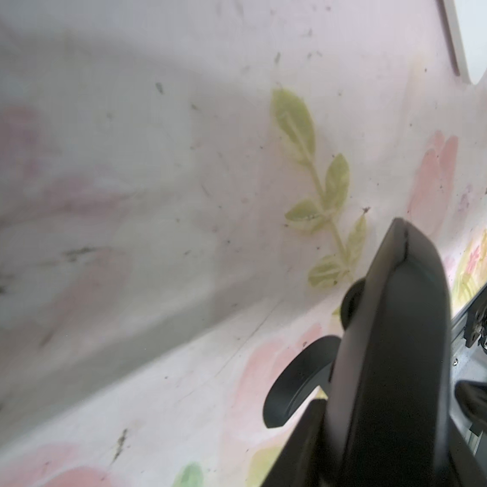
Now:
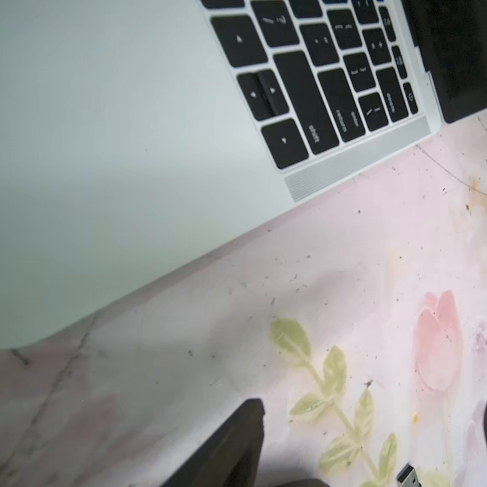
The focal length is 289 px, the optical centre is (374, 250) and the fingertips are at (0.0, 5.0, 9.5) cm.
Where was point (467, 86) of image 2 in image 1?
out of view
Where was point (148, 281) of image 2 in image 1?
out of view
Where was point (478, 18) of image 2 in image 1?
out of view
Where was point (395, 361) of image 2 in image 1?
[393, 194]
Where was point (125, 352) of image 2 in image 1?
[45, 39]
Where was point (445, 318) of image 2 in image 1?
[444, 166]
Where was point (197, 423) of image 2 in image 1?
[174, 194]
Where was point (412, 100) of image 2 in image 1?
out of view
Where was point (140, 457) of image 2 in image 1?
[95, 215]
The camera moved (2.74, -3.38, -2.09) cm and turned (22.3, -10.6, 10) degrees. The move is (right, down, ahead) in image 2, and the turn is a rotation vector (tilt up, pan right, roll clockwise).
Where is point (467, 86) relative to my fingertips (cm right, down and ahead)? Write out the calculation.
In image 1: out of view, so can't triangulate
Depth ≈ 17.7 cm
Right of the camera ≈ 5.8 cm
Down from the camera ≈ -9.4 cm
Offset = (right, down, depth) - fingertips = (5.8, -9.4, 17.7) - (0.0, 5.0, 9.5) = (5.8, -14.4, 8.2) cm
Between the fingers? no
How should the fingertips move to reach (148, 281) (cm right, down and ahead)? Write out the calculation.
In image 1: out of view, so can't triangulate
Depth ≈ 10.0 cm
Right of the camera = (x - centre x) · depth / focal length = (148 - 374) · 10.0 / 289 = -7.8 cm
Down from the camera = (y - centre y) · depth / focal length = (281 - 250) · 10.0 / 289 = 1.1 cm
Offset = (right, down, depth) - fingertips = (-7.8, 1.1, 10.0) - (0.0, 5.0, 9.5) = (-7.8, -3.9, 0.5) cm
Between the fingers? no
